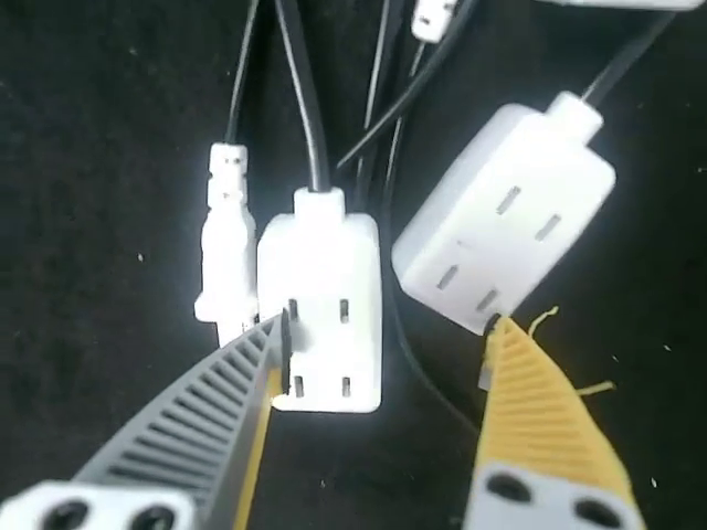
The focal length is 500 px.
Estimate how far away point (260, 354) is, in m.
0.110
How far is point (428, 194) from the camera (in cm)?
12.6
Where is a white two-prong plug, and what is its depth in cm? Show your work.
Location: (227, 303)
Edges: (202, 245), (254, 245)
Apparent span = 254 - 202 = 52 px
Actual span: about 1.3 cm
Distance from the camera = focal length * actual span / apparent span = 500 * 1.3 / 52 = 12.5 cm
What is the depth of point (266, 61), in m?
0.113
